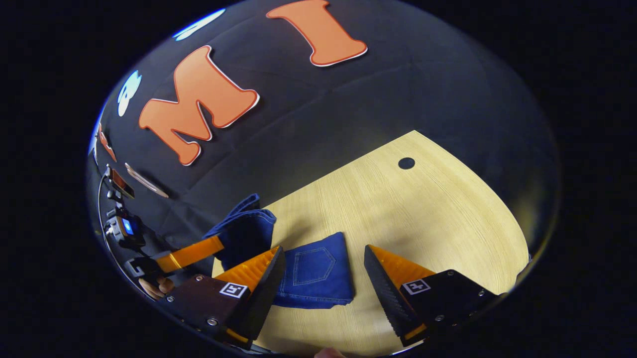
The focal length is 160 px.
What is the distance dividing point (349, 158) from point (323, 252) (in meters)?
0.35

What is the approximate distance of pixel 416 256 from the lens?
0.23 meters

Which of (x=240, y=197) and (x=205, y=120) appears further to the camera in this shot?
(x=240, y=197)

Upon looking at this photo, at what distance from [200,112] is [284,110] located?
0.22 m

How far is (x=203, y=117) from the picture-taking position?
283 millimetres

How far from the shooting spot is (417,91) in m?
0.35

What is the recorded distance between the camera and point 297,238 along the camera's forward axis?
43.4 cm

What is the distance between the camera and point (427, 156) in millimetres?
393

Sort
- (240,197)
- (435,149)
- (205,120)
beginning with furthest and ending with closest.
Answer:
(240,197), (435,149), (205,120)

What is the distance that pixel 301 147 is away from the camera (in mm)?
449

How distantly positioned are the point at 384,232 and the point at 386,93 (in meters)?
0.42

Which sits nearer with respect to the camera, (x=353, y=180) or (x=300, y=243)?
(x=300, y=243)

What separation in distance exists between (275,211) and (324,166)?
0.27 metres

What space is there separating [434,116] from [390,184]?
1.211ft

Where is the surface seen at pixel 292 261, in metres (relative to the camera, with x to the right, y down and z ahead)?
(-0.073, 0.238, 0.370)

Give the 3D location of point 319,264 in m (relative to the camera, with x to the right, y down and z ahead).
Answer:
(0.000, 0.217, 0.327)

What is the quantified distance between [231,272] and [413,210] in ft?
1.18

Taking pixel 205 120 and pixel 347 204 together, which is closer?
pixel 205 120

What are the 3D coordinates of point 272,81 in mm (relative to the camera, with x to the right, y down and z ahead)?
(-105, -256, 274)

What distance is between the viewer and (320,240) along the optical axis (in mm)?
382

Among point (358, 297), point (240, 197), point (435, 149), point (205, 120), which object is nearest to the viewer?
point (358, 297)

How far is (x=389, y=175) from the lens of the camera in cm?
42.4

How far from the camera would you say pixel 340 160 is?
535mm
